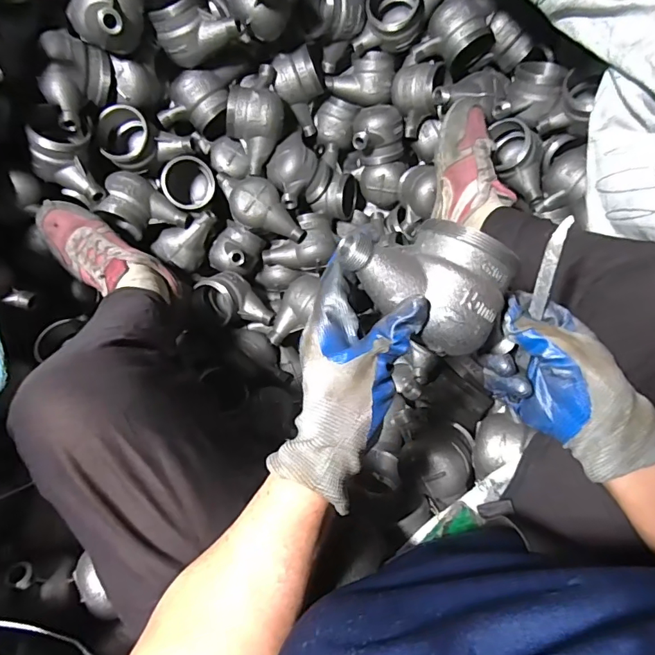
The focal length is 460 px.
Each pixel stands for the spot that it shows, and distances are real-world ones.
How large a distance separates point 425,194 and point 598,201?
0.255 m

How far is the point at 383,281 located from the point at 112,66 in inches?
21.71

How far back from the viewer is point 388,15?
72.5cm

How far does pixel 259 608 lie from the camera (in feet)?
0.890

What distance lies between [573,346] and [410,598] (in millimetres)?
206

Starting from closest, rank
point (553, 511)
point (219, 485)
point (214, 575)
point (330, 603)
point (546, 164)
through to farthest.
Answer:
1. point (330, 603)
2. point (214, 575)
3. point (219, 485)
4. point (553, 511)
5. point (546, 164)

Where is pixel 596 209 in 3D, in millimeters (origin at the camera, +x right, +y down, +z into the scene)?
(321, -140, 545)

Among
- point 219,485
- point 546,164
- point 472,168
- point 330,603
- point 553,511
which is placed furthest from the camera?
point 546,164

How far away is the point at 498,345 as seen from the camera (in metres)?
0.369

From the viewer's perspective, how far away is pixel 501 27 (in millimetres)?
695

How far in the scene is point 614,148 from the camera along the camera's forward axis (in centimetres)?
50.1

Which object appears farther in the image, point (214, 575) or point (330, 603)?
point (214, 575)

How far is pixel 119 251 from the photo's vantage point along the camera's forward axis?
0.617m

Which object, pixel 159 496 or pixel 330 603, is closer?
pixel 330 603

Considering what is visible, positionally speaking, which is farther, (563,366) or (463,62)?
(463,62)

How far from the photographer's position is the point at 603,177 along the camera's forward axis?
1.711 ft

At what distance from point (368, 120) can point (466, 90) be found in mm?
154

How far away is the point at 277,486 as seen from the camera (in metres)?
0.292

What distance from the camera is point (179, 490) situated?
30.7cm

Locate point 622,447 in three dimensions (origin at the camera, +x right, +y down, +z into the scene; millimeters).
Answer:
(203, 83, 315)

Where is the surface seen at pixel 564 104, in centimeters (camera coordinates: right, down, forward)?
(33.4, -31.5, 64.5)

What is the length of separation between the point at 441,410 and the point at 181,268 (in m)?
0.454

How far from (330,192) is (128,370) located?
52.6 cm
